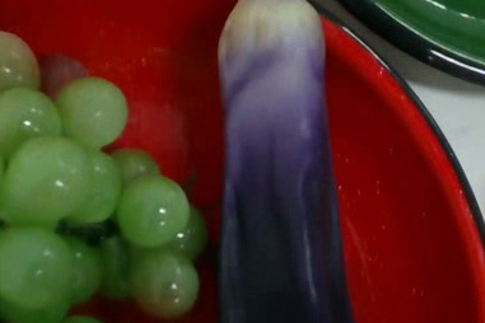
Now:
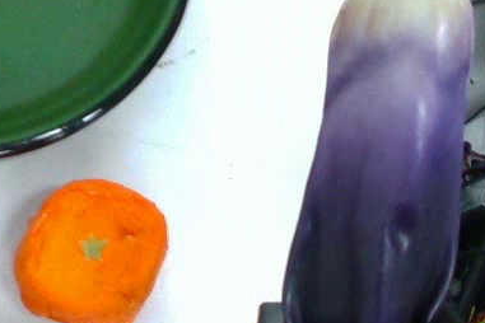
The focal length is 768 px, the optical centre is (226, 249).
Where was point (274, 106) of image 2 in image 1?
out of view
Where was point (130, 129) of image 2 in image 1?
out of view
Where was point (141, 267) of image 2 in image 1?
out of view
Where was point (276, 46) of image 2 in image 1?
out of view
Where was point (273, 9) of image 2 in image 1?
out of view
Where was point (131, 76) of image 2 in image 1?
out of view
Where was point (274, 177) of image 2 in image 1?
out of view
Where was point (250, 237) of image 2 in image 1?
out of view
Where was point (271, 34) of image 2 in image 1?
out of view
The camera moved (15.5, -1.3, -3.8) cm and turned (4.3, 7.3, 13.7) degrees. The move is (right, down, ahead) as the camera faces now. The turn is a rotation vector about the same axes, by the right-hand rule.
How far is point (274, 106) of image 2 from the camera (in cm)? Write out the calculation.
Same point in image 1: out of view, so can't triangulate
Estimated depth ~ 37.1 cm
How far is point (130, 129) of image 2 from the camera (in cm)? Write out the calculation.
Same point in image 1: out of view, so can't triangulate
Estimated depth ~ 35.0 cm
